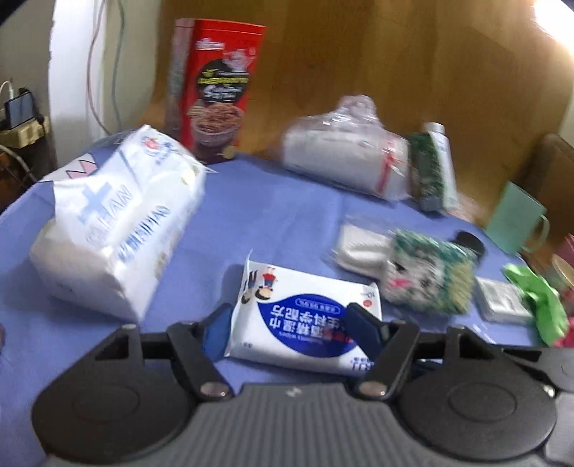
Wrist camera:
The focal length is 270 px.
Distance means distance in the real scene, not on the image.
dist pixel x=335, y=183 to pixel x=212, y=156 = 16.1 centimetres
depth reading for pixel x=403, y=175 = 31.2 centimetres
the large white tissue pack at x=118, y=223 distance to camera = 13.1 centimetres
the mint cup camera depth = 30.4 centimetres
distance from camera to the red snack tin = 25.8 centimetres
